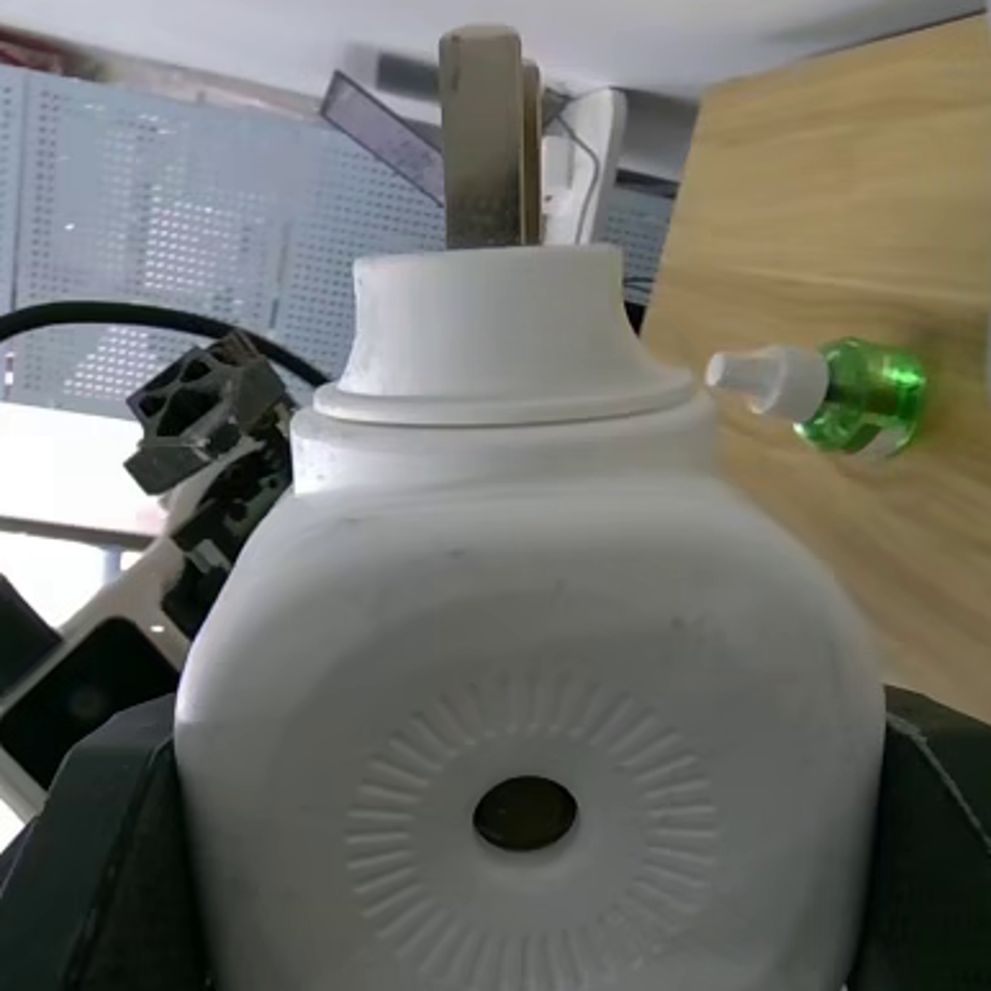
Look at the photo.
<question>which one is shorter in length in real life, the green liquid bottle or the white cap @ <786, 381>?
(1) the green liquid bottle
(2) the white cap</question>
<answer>(2)</answer>
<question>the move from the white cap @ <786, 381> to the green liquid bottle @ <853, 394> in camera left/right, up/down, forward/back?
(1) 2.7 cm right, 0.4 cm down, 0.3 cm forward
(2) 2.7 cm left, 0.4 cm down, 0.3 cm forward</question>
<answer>(1)</answer>
